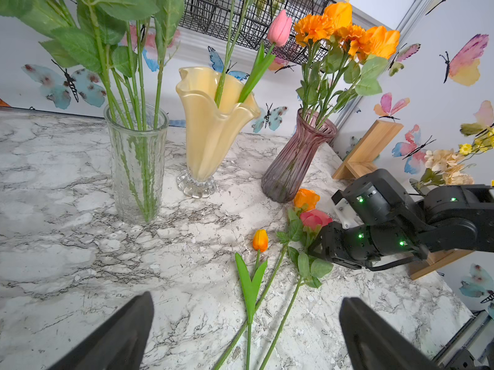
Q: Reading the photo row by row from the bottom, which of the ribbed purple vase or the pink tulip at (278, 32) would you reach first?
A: the ribbed purple vase
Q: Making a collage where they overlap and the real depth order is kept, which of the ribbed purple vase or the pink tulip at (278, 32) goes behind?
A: the ribbed purple vase
